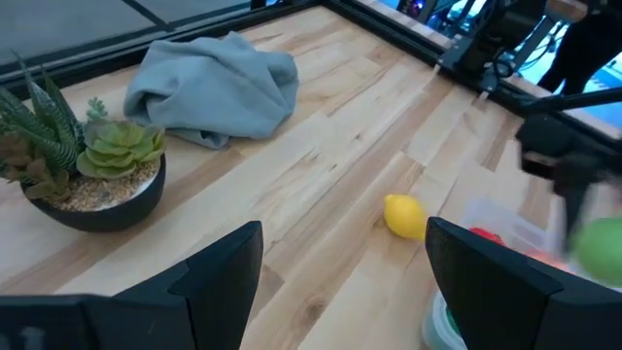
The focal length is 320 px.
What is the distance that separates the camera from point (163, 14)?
2.154 m

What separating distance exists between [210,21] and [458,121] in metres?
0.463

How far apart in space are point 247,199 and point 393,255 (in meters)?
0.171

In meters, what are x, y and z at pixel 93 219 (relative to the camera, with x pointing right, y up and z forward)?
(-0.171, -0.032, 0.241)

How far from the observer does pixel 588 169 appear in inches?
9.61

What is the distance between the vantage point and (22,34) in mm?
1700

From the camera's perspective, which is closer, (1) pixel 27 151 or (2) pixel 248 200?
(1) pixel 27 151

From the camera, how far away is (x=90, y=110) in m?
0.283

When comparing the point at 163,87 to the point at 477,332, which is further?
the point at 163,87

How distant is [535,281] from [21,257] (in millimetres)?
348

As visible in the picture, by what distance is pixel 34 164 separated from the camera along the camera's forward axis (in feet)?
0.689

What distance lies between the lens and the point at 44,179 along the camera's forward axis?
22.1 centimetres

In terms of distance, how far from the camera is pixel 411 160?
45.5cm

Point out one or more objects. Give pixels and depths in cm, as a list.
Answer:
- spiky potted plant (83,166): 24.0 cm
- crumpled grey cloth (215,87): 36.7 cm
- yellow lemon (405,216): 34.0 cm

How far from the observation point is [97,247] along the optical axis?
0.906 ft

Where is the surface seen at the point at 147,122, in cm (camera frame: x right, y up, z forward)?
(-19.7, 6.6, 36.9)

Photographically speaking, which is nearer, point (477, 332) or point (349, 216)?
point (477, 332)

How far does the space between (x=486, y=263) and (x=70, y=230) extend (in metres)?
0.331
